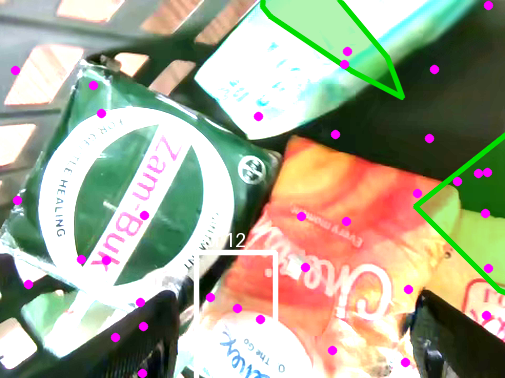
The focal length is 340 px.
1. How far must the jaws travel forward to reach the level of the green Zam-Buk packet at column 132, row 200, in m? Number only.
0.015
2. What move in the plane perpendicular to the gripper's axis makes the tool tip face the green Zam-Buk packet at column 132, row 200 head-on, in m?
left 0.044, then up 0.027
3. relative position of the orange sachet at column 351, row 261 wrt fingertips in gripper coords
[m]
right 0.016, then up 0.020, then back 0.004
